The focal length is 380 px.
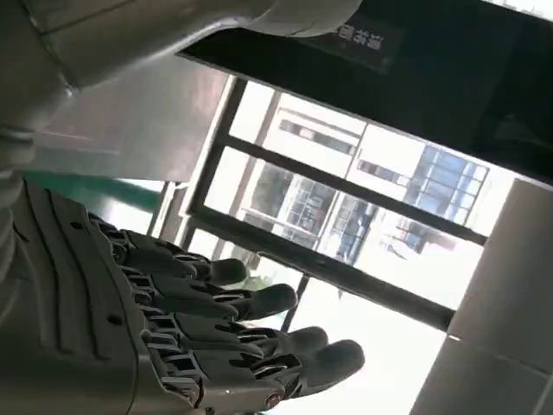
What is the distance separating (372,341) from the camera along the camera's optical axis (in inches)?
115.81

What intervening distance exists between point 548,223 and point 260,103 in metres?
2.134

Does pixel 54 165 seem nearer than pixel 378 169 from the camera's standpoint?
Yes

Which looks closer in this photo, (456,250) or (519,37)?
(519,37)

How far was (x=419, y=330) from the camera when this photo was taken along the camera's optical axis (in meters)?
2.845

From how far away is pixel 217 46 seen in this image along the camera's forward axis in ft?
1.430

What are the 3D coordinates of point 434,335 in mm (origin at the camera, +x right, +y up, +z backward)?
(1198, -970, -2817)

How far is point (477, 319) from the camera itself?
8.068ft

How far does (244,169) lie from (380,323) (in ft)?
5.348

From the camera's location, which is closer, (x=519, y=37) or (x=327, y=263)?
(x=519, y=37)

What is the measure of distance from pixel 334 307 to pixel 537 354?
4.481 ft

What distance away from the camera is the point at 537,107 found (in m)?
0.380

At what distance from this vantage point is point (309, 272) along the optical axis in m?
2.967

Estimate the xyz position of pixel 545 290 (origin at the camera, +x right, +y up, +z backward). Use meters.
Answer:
(1.694, -0.525, -2.320)

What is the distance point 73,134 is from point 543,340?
9.364 ft

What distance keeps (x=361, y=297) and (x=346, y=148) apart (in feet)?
3.850

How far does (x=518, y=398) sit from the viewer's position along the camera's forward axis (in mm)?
2377

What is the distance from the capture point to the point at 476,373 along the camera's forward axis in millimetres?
2467

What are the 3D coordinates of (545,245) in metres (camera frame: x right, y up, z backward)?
(1.682, -0.235, -2.307)

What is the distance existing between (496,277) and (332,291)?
116.7 centimetres

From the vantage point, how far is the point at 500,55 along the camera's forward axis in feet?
1.250
